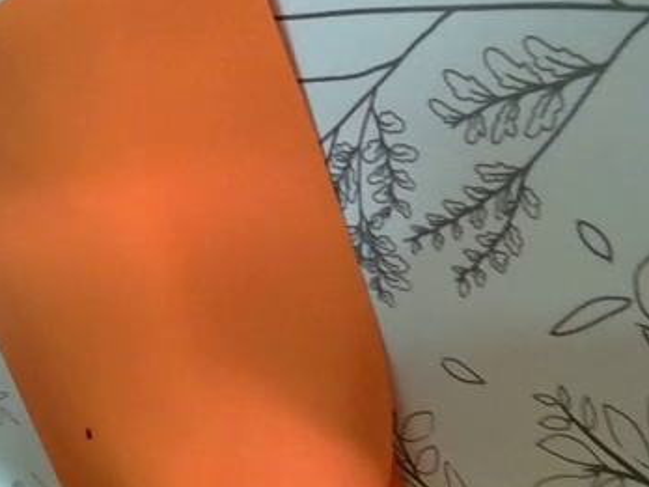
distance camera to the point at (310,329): 102 millimetres.
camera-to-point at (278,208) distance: 100 millimetres.
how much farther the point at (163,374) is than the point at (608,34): 54 millimetres.
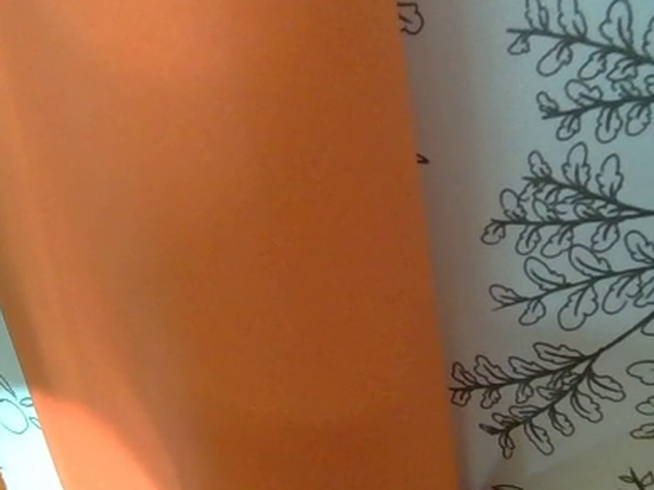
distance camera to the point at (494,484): 84 millimetres.
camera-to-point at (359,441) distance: 76 millimetres.
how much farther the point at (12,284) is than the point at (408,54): 38 millimetres.
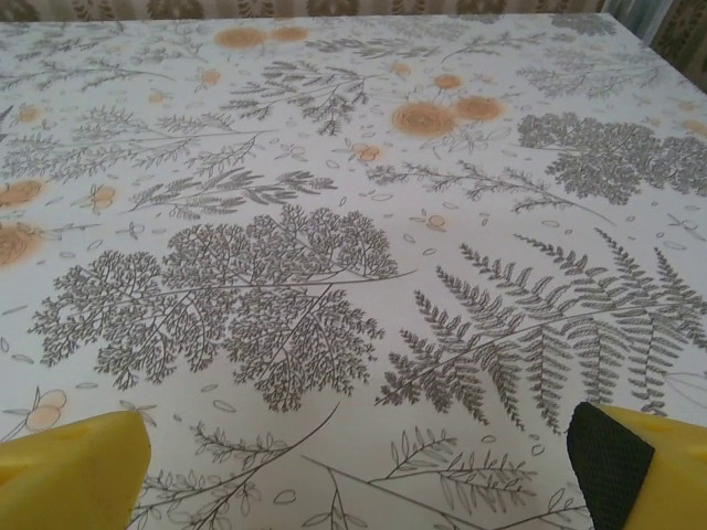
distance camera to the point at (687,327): 183 millimetres.
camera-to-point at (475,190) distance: 237 millimetres.
